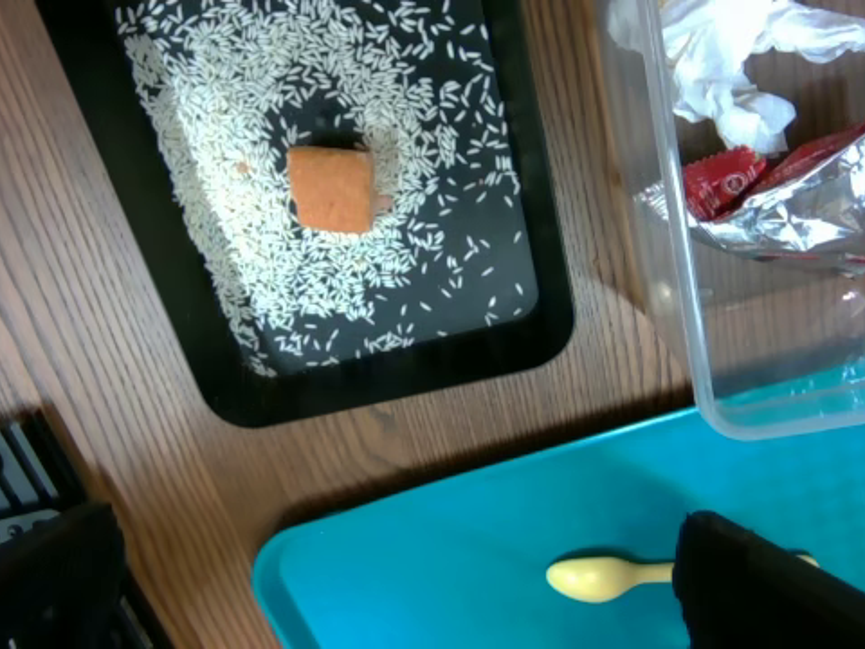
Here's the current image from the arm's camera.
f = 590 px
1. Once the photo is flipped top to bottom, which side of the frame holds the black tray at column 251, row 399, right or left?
left
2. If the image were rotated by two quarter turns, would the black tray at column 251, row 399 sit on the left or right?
right
